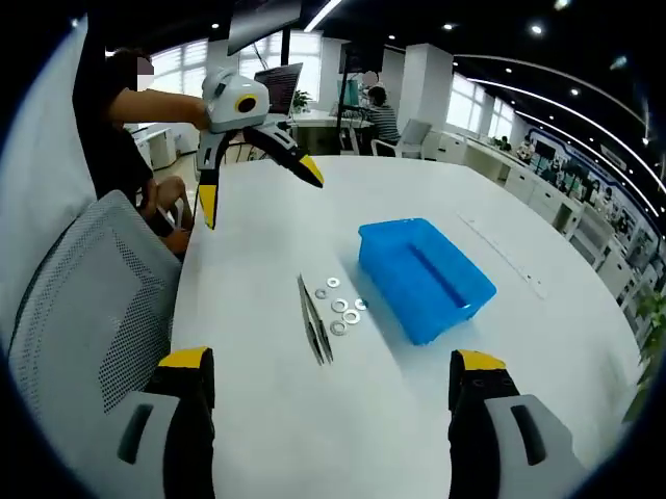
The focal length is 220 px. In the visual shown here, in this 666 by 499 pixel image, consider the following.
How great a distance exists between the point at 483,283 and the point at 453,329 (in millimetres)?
70

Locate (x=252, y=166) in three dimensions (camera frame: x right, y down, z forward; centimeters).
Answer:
(-25.5, -26.9, 61.2)

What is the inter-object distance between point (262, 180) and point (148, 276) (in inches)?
15.20

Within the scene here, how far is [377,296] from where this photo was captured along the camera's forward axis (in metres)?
0.27

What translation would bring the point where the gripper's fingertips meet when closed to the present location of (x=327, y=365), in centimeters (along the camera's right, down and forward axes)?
(-1.1, 4.7, 7.0)

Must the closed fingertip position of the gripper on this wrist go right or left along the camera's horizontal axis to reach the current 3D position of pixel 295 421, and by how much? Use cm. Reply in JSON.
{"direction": "left", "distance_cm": 3.8}

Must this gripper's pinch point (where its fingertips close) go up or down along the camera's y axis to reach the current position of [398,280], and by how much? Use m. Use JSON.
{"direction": "up", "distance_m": 0.033}

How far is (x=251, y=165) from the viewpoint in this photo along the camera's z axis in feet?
2.04

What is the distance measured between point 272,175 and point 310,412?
557 millimetres

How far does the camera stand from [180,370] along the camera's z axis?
0.07m

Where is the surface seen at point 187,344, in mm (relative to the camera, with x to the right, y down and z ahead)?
(-160, 100, 186)

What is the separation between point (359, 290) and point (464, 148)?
3.21m

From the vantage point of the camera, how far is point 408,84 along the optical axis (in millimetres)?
3229

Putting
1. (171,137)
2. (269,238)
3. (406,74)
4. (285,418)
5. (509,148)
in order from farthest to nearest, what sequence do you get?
(509,148)
(406,74)
(171,137)
(269,238)
(285,418)

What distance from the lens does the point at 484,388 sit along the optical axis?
0.06 meters

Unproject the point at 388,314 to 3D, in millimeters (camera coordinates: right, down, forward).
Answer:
(64, 72, 248)

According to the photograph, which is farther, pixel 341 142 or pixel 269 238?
pixel 341 142

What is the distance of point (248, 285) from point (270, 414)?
161 millimetres

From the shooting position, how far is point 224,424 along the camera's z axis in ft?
0.43

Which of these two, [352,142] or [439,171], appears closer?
[439,171]

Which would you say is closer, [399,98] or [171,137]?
[171,137]

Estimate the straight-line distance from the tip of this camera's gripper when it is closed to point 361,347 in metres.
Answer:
0.10

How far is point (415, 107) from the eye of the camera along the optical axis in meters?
3.30

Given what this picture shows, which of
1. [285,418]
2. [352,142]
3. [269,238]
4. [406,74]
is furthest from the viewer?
[406,74]

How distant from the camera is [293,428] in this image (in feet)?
0.47

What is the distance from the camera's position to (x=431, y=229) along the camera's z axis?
1.026ft

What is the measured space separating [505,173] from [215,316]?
4509mm
